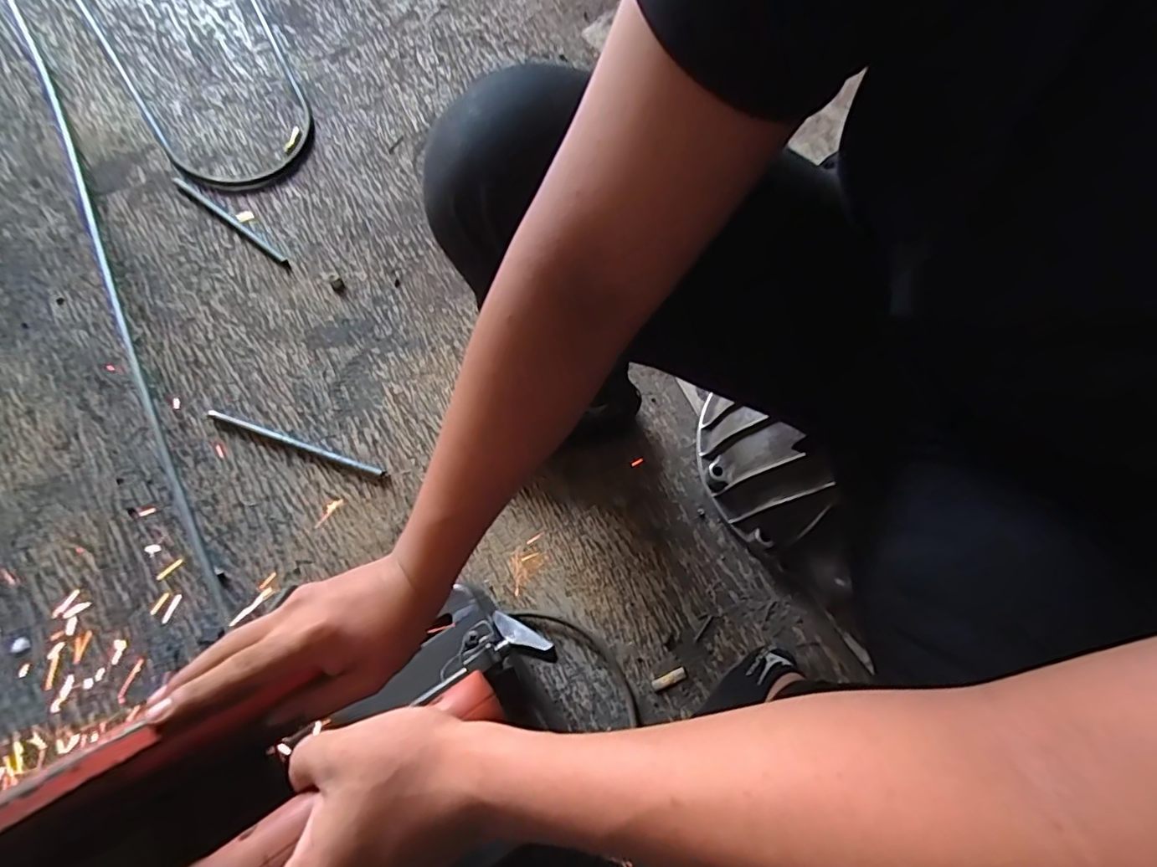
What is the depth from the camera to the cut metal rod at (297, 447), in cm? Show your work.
Edge pixels: (206, 412), (386, 477)
Real size across the view ≈ 25.3 cm
Size in pixels = √((386 - 206)² + (477 - 412)²) = 191 px
Focal length ≈ 550 px
Depth = focal length × real size / size in pixels = 550 × 25.3 / 191 = 72.9 cm
